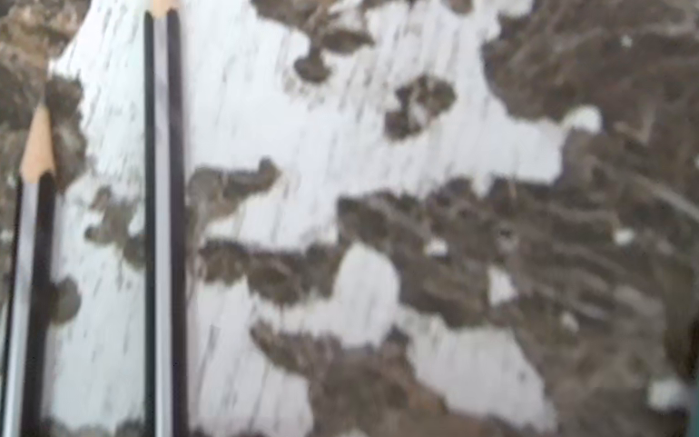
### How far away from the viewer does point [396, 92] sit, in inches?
About 4.7 inches

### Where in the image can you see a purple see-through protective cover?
Not in the image

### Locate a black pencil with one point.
[164, 216]

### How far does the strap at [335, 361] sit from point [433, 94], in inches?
No strap visible

